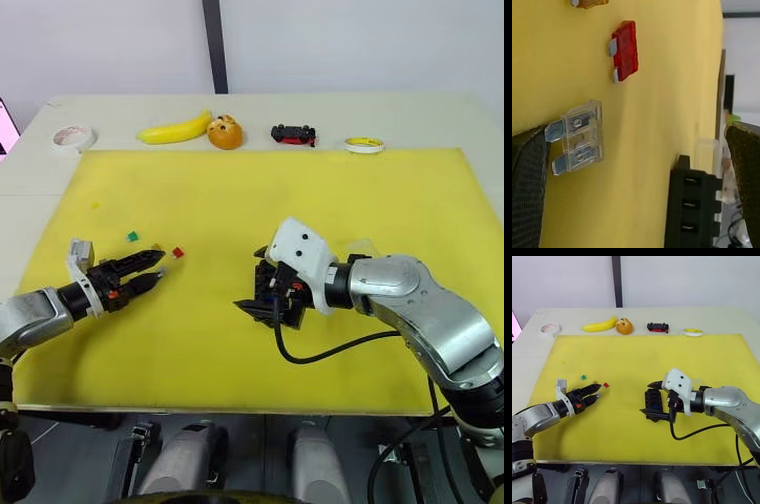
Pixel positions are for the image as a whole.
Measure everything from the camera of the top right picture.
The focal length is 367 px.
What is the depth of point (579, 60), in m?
0.11
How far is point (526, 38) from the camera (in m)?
0.09
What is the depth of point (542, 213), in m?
0.09
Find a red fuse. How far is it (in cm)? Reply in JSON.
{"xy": [624, 50], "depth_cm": 13.0}
